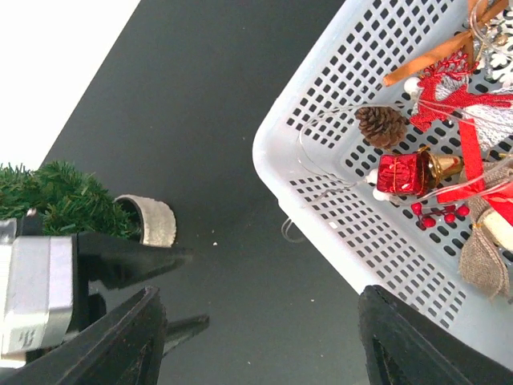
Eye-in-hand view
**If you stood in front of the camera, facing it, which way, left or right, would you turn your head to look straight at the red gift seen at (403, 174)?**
Left.

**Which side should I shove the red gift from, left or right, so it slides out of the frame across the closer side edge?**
Left.

